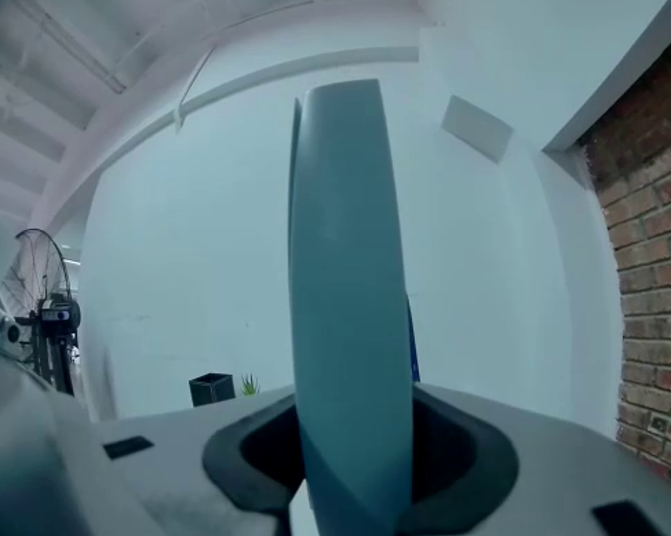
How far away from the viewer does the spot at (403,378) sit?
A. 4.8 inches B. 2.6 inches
B
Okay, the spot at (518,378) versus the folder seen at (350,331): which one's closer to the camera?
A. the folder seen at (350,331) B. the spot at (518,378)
A
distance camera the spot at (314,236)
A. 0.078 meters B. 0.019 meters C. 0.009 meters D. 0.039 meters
A
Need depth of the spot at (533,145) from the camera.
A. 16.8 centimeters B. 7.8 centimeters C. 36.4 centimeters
C
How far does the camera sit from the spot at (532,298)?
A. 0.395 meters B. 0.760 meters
A
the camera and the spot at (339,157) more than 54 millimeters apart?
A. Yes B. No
A
